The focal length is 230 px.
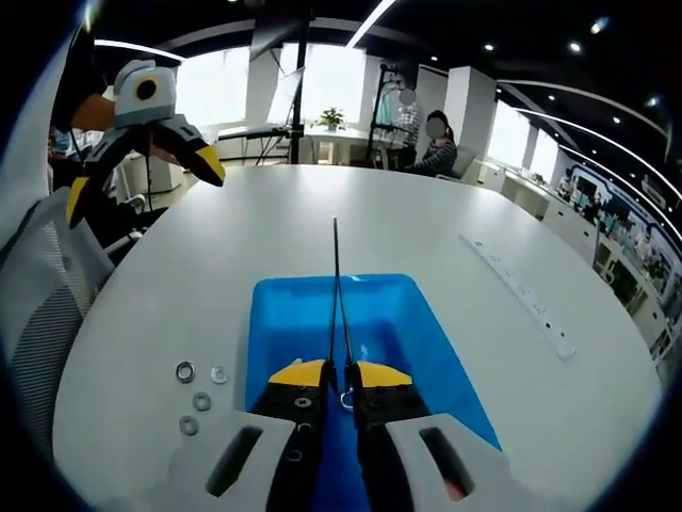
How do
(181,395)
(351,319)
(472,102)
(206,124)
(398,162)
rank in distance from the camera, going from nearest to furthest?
1. (181,395)
2. (351,319)
3. (398,162)
4. (472,102)
5. (206,124)

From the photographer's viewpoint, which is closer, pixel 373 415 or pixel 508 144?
pixel 373 415

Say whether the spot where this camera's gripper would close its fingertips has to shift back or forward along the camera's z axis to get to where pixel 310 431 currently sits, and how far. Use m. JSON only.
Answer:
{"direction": "back", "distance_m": 0.072}

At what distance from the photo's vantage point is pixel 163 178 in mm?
2294

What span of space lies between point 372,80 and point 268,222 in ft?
14.504

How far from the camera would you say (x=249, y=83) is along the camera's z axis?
9.526 feet

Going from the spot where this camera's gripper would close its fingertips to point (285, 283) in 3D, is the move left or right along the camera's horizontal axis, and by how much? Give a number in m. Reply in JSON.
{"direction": "left", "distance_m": 0.044}

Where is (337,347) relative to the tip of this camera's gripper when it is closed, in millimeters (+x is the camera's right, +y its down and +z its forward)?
(-8, 8, 47)

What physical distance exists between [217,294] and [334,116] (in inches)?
124.85

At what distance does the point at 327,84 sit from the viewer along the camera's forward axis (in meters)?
3.139

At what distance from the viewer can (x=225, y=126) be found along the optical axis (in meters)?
3.266

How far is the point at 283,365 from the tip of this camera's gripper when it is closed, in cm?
5.8

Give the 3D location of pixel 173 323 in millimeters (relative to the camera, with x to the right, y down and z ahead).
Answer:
(-158, 59, 162)

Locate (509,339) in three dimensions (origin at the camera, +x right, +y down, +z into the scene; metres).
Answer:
(0.185, 0.088, 0.187)

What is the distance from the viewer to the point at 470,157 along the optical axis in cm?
173.8

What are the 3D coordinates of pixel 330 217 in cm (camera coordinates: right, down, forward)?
(-1.9, -7.2, 37.0)

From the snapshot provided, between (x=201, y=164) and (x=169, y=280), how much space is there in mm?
137

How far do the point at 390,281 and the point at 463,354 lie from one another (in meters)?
0.102

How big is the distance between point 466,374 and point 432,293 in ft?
0.470

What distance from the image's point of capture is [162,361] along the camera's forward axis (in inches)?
5.09

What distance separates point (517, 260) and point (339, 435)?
0.415 meters

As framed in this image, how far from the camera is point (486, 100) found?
2705 mm

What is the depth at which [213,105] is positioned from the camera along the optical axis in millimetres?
2936

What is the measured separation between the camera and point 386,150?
2064 mm

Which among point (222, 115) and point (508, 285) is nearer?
point (508, 285)

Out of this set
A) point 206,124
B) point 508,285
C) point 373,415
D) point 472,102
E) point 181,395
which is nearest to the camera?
point 373,415

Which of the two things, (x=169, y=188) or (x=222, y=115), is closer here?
(x=169, y=188)
